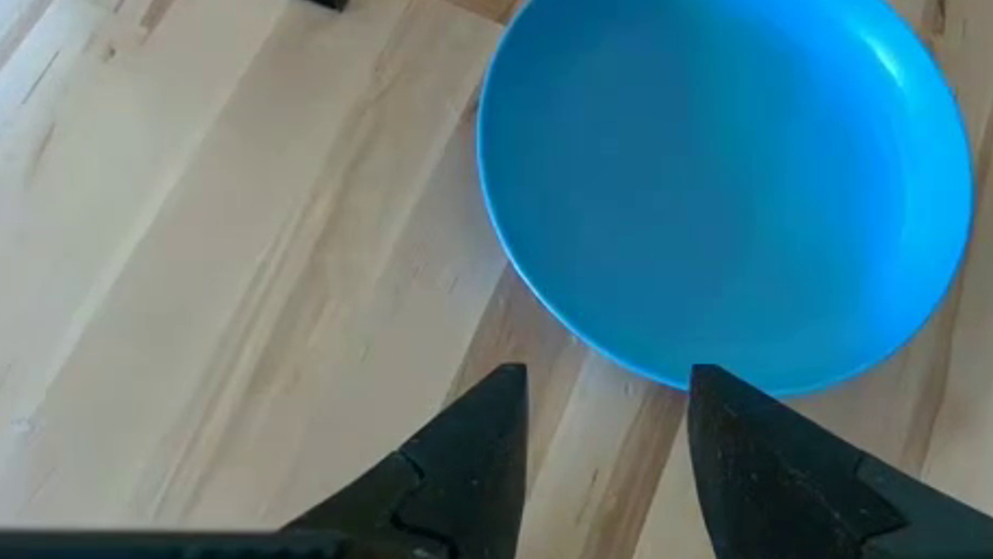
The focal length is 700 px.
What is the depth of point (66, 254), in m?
0.270
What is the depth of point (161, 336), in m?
0.265
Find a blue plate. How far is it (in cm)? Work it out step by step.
Position in the image: (725, 159)
Edge pixels: (479, 144), (970, 177)
Span in pixels = sqrt((970 - 479)**2 + (177 - 144)**2) = 492 px
True span ~ 19.7 cm
Depth = focal length * true span / span in pixels = 700 * 19.7 / 492 = 28.0 cm
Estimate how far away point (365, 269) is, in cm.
27.9
